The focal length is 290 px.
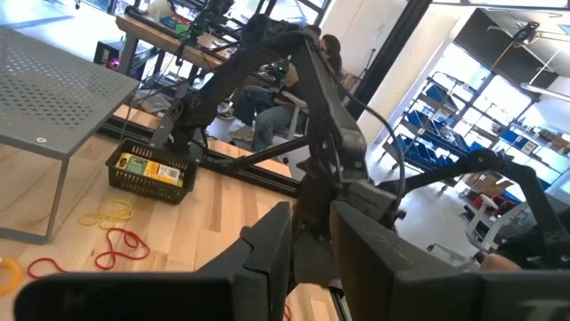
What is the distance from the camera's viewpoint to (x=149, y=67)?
2677 mm

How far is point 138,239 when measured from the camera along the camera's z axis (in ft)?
1.52

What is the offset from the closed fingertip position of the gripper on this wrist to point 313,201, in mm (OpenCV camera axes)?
(26, 33, 277)

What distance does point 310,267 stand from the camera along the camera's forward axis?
0.37 m

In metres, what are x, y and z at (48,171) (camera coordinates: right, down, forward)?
(-0.411, 0.015, 0.491)

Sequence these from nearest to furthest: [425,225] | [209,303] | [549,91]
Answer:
1. [209,303]
2. [425,225]
3. [549,91]

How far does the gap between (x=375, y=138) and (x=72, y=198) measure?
4.63 m

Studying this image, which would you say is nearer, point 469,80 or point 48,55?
point 48,55

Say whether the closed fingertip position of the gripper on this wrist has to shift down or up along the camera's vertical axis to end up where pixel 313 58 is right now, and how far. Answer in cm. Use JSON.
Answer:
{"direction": "up", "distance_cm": 17.1}

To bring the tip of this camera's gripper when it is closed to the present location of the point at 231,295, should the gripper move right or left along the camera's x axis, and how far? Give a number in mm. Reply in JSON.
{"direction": "left", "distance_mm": 17}

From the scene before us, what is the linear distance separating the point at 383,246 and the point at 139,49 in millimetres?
2547

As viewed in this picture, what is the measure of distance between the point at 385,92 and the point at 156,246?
14.476 ft

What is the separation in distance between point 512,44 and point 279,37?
215.35 inches

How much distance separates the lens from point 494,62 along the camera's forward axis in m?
4.51

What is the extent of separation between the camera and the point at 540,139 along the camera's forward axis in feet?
14.84

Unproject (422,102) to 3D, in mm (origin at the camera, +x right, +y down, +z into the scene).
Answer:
(2141, -948, 4528)

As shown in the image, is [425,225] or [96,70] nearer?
[96,70]

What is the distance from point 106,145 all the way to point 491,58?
18.165ft

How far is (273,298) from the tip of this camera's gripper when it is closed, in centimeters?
5.1

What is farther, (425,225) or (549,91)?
(549,91)

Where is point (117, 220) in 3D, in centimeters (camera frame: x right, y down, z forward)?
(-28.2, 9.6, 47.6)

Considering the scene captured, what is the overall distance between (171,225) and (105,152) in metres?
0.23

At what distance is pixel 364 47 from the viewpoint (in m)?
4.28

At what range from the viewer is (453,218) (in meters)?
3.92

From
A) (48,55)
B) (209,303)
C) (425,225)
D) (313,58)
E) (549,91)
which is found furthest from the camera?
(549,91)

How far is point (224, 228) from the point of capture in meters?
0.58

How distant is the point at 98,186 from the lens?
1.692 feet
